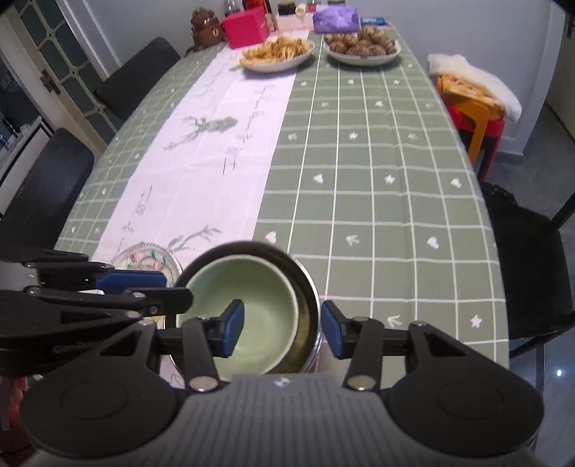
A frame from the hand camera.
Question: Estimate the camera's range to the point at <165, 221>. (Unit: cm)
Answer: 38.8 cm.

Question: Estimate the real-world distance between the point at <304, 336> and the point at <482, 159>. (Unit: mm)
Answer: 1119 mm.

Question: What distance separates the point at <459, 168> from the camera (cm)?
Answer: 32.3 cm.

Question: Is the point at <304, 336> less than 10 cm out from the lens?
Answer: No.

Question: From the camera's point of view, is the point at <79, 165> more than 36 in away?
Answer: No.

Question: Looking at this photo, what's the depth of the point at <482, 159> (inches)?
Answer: 33.3 in.

